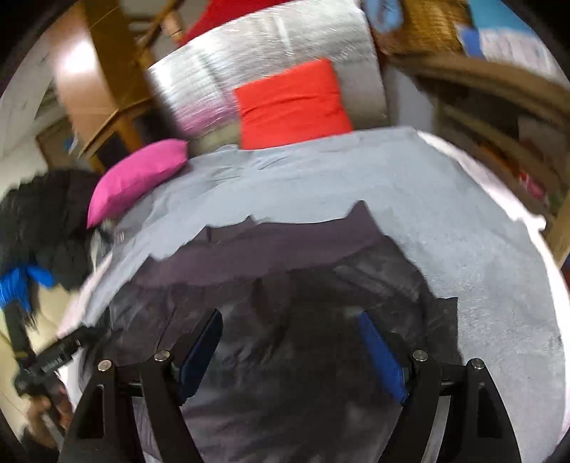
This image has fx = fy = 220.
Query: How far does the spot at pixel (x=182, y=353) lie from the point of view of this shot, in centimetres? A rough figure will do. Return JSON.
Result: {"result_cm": 7}
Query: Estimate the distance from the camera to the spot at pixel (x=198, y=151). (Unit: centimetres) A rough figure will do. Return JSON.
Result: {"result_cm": 98}
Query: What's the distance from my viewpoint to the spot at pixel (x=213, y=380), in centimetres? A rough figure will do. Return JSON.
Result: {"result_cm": 16}
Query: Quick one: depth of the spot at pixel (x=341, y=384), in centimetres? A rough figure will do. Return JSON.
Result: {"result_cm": 13}
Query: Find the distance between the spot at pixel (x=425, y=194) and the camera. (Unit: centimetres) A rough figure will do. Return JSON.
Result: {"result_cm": 30}
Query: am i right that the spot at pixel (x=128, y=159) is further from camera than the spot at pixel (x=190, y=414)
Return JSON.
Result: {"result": true}
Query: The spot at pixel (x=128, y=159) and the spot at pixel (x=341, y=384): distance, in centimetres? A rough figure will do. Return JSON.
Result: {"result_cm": 79}
